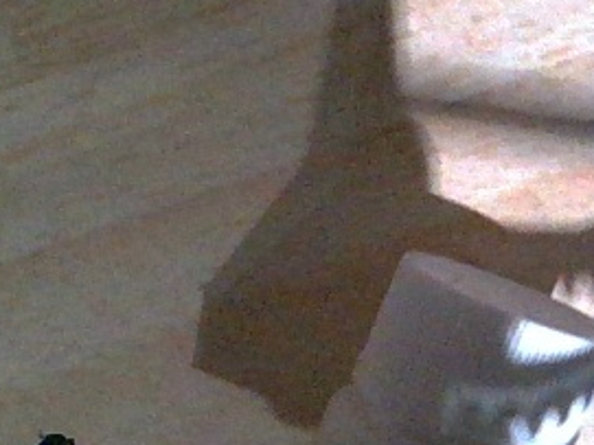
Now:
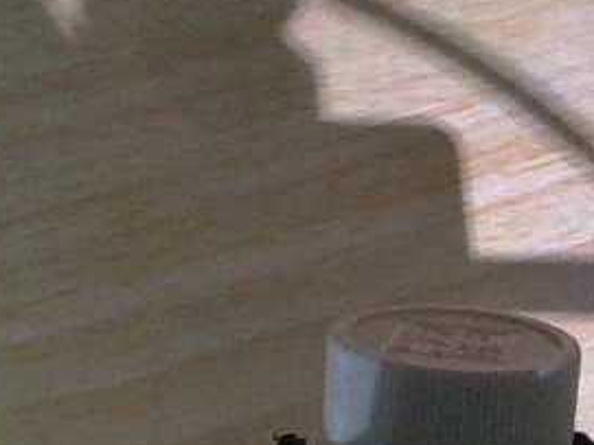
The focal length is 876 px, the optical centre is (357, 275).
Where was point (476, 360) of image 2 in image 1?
moved
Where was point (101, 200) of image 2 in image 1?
out of view
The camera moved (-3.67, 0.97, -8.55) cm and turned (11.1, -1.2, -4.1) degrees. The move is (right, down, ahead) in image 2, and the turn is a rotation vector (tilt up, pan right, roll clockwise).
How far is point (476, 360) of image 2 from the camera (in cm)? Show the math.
Match in image 1: it moved, so can't triangulate
Depth by eye ≈ 8.4 cm
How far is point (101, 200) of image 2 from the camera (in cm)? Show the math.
Match in image 1: out of view, so can't triangulate
Depth by eye ≈ 21.0 cm
